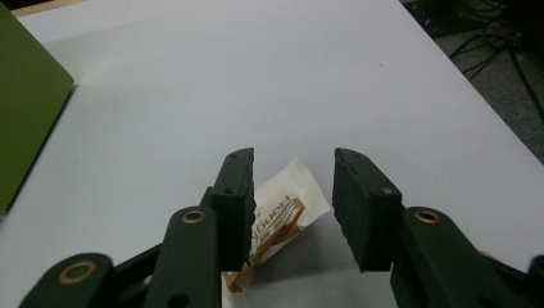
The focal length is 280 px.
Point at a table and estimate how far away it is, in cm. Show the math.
Position in the image: (358, 77)
Edge pixels: (41, 155), (501, 120)
Apparent span = √((501 - 41)² + (155 - 120)²) = 461 px
Actual span ≈ 28.4 cm
Distance = focal length · actual span / apparent span = 280 · 28.4 / 461 = 17.2 cm
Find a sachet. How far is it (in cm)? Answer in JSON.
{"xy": [280, 212], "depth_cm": 11.7}
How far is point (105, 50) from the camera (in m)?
0.26
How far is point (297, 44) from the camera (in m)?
0.21
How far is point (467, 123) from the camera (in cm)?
14.4
